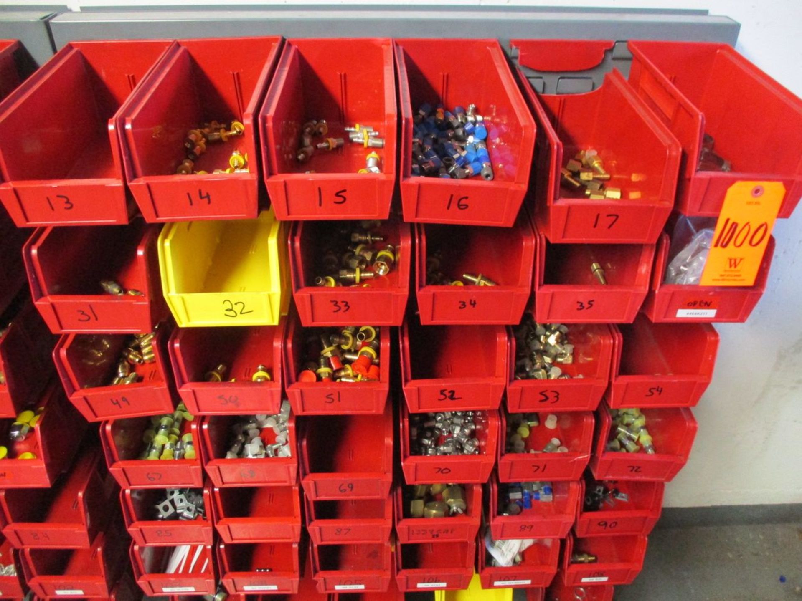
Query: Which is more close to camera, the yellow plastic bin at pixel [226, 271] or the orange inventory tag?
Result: the orange inventory tag
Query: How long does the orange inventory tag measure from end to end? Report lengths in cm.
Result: around 11.3 cm
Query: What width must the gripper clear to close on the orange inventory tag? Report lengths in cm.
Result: around 5.5 cm
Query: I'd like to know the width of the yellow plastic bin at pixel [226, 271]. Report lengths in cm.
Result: around 14.4 cm
